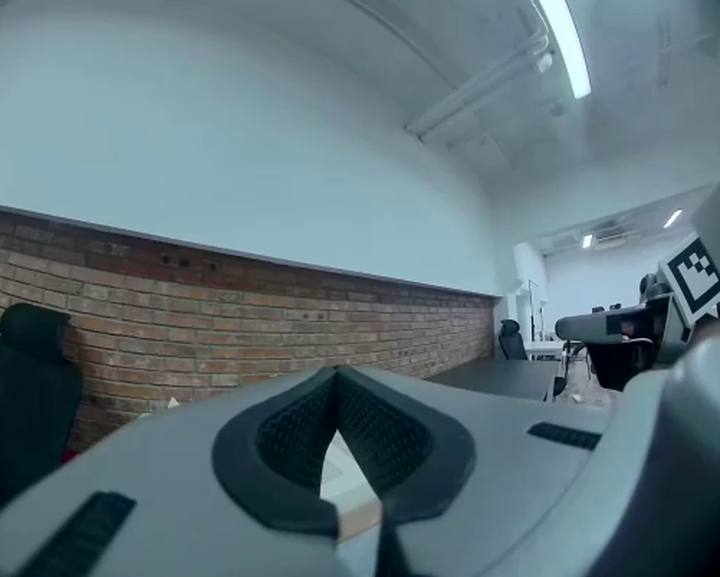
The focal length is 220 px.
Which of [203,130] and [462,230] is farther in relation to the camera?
[462,230]

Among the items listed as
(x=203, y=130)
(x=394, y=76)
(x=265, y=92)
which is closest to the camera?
(x=203, y=130)

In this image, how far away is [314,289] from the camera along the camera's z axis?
1.08 metres

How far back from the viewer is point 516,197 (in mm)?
2546

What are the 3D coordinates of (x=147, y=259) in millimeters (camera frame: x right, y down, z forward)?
(-811, -92, 597)

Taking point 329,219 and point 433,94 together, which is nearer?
point 329,219

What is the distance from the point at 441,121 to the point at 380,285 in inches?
59.51

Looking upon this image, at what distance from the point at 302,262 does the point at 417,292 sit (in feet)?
3.28

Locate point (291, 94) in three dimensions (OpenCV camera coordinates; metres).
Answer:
(-0.358, -1.092, 0.900)

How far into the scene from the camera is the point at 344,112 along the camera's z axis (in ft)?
3.78

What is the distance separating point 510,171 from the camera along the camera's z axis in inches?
100.52

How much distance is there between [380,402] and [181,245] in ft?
2.85

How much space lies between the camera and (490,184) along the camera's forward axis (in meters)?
2.77

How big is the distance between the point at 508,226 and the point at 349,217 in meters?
2.63

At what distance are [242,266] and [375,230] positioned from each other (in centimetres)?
73.8

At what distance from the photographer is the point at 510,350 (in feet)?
7.42

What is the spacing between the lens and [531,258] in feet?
12.01

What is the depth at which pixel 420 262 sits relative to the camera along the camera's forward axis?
1448 mm

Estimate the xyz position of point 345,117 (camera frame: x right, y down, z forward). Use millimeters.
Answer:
(-63, -1100, 1153)

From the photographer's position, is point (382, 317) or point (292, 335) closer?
point (292, 335)

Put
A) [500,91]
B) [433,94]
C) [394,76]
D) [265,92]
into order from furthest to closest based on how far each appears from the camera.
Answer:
[433,94]
[394,76]
[500,91]
[265,92]

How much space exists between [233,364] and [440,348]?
5.047ft

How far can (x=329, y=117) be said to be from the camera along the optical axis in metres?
1.07
